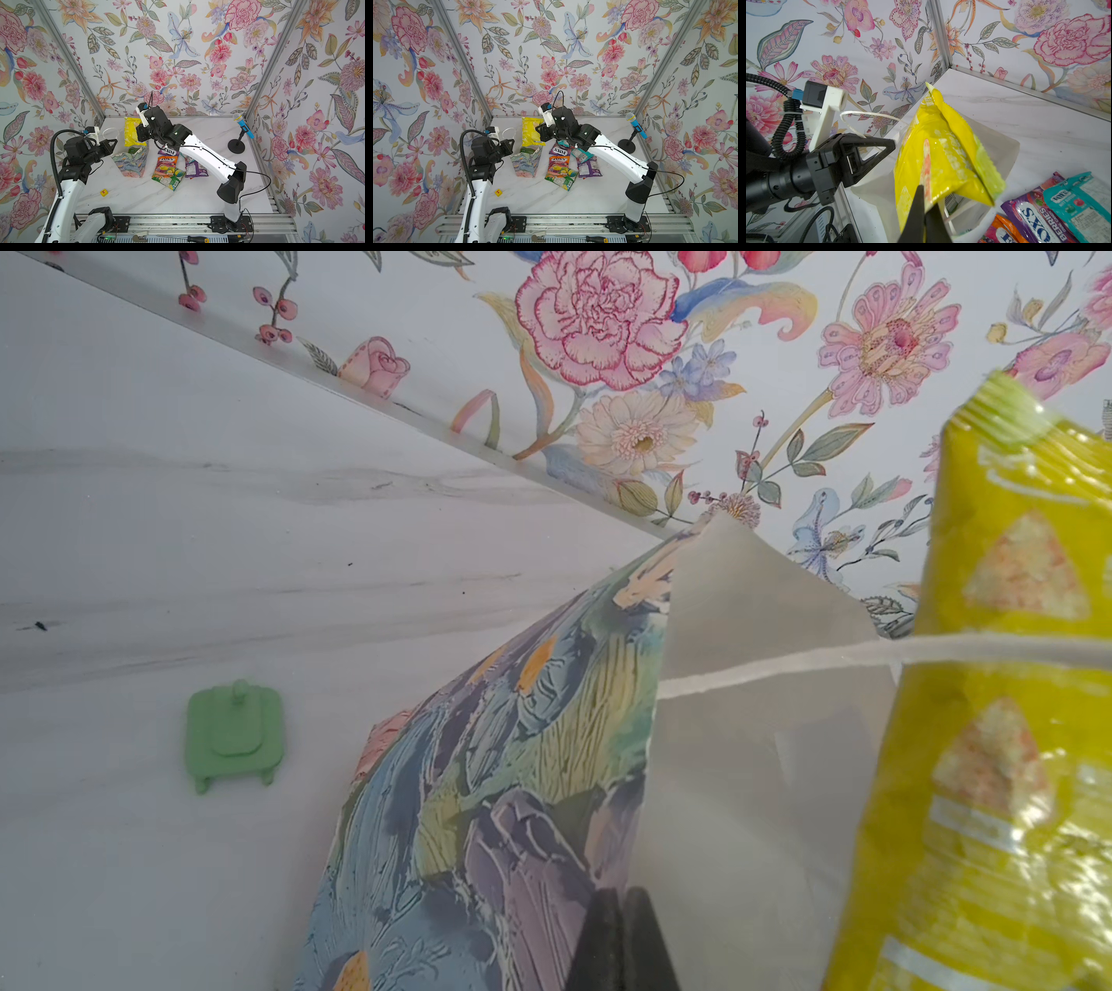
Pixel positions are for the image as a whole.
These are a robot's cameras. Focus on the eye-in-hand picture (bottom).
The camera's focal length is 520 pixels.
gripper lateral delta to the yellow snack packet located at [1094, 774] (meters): right by 0.08
